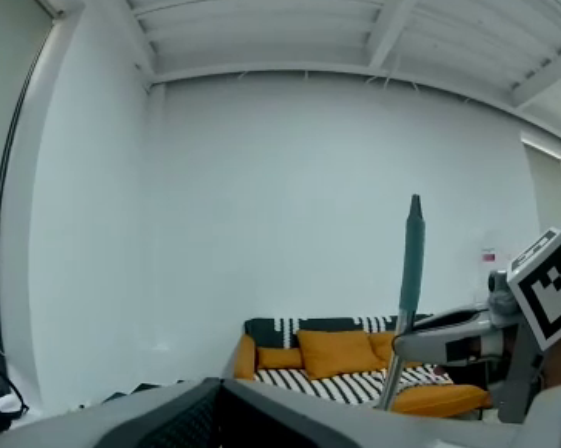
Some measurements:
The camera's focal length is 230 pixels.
1. Camera distance of the teal grip at (415,264) (metres)?
About 0.23 meters
